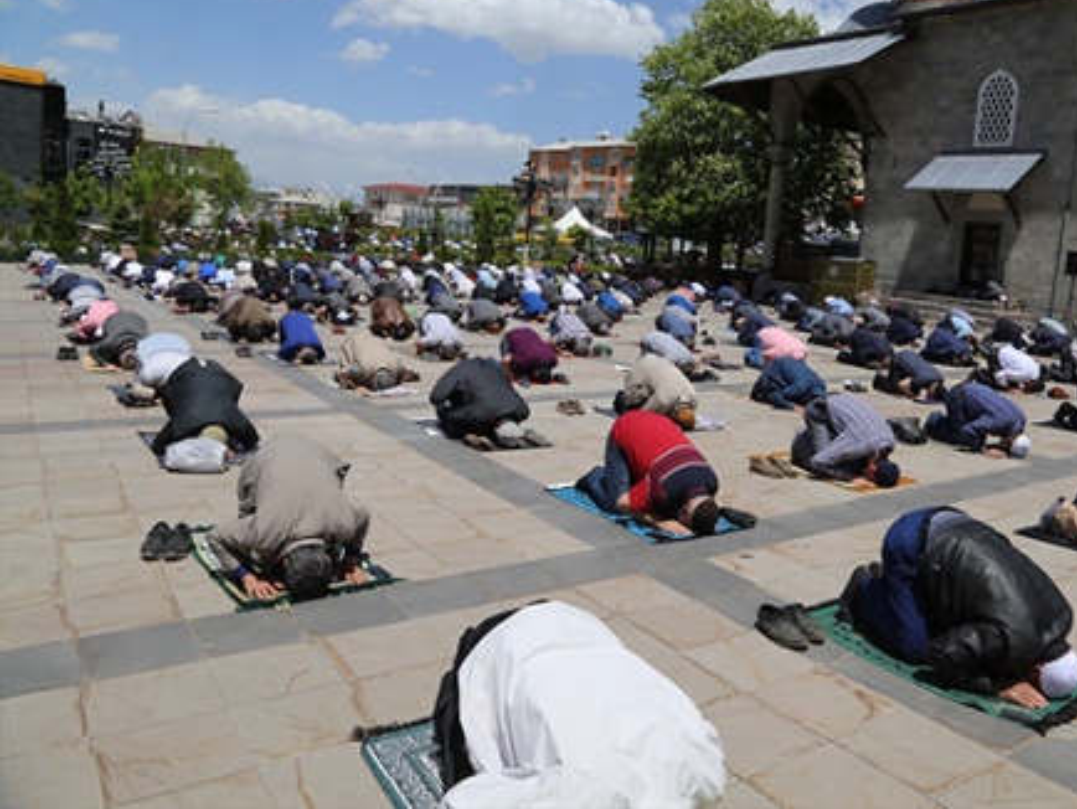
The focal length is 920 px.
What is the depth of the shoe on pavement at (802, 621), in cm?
498.8
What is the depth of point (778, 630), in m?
4.93
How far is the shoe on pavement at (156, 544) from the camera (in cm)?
558.0
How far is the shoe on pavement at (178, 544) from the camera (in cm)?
561.3
